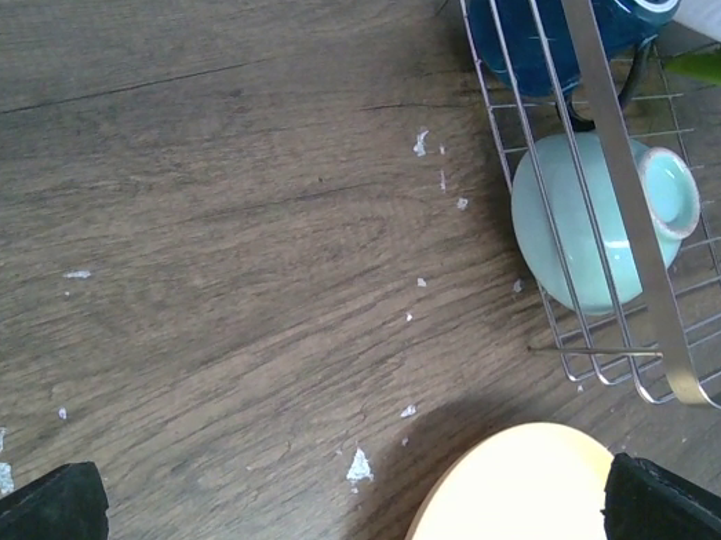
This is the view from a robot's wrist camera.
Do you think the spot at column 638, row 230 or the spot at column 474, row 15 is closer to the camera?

the spot at column 638, row 230

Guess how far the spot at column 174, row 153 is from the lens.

approximately 266 mm

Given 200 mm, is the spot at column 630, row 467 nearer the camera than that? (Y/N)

Y

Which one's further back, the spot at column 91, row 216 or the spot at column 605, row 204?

the spot at column 605, row 204

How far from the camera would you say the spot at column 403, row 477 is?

approximately 292 mm

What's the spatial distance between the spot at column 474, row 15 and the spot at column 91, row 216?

approximately 252 mm

